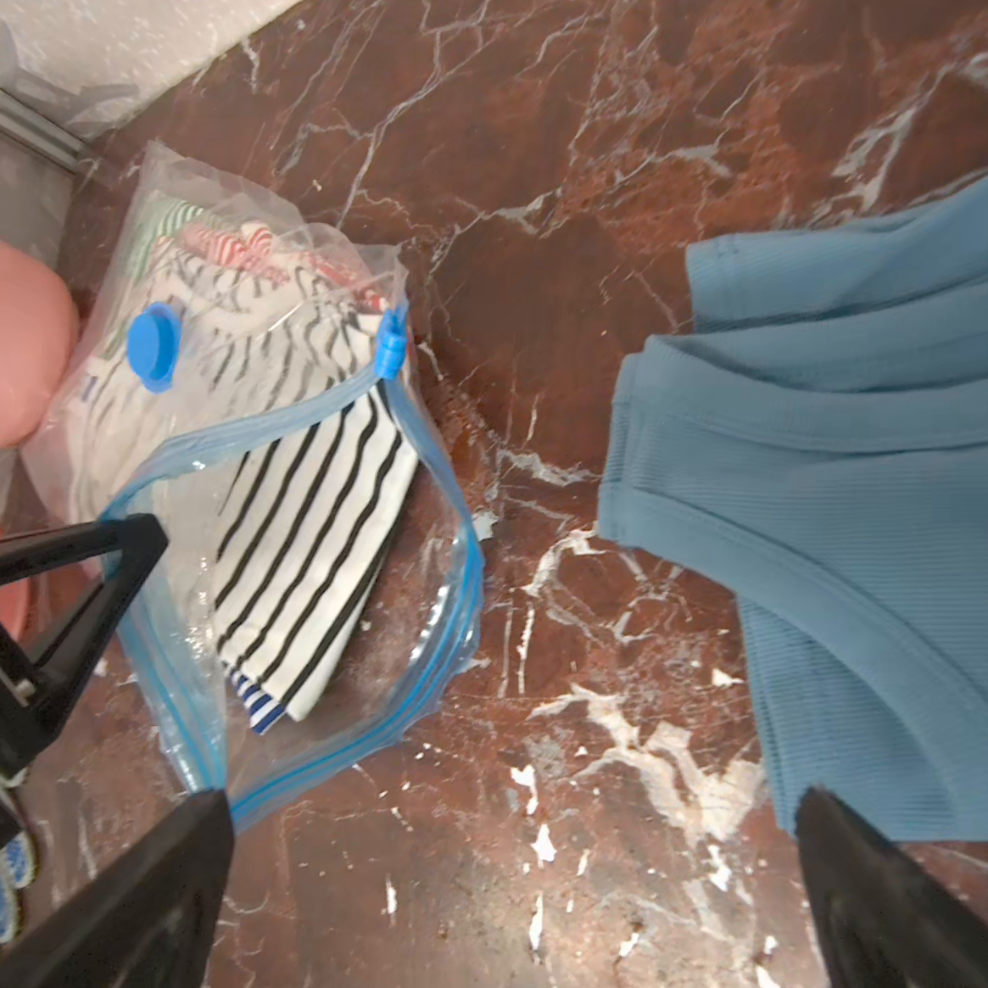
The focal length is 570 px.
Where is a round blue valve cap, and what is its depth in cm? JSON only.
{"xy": [153, 346], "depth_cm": 35.1}
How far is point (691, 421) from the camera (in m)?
0.199
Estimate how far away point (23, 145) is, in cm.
61.3
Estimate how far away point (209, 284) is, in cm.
35.4
